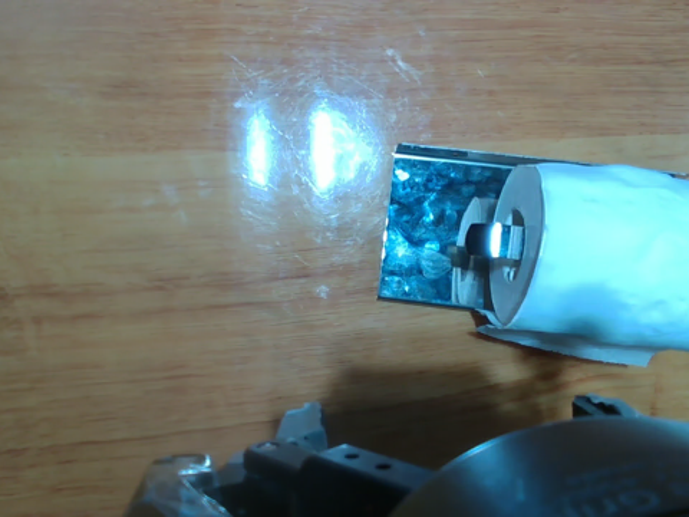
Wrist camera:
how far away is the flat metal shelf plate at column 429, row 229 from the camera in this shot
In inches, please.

Roughly 16.6 inches.

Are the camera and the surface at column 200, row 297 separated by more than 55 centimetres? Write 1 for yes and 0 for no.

0

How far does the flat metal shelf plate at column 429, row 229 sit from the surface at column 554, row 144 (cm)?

My estimate is 9.8 centimetres.

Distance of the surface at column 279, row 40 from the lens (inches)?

It's roughly 16.6 inches from the lens.

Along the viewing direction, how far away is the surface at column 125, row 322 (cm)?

42.4 centimetres.

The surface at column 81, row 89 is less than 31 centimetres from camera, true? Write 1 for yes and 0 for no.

0

